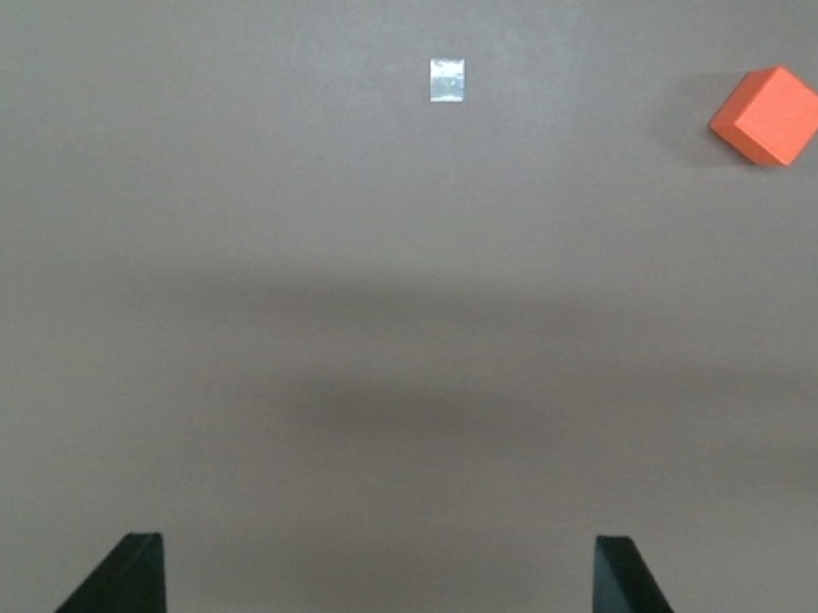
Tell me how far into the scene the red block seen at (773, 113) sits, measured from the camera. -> Approximately 0.489 metres
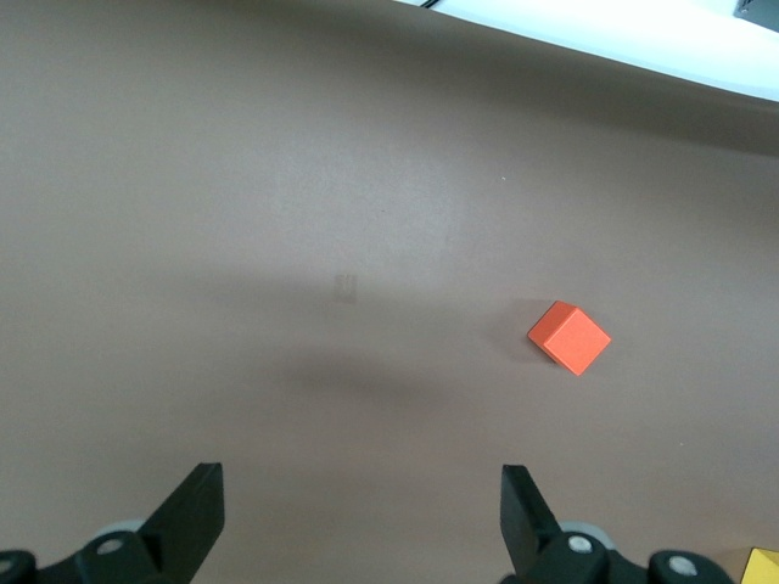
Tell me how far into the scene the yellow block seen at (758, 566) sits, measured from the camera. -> Approximately 0.543 metres
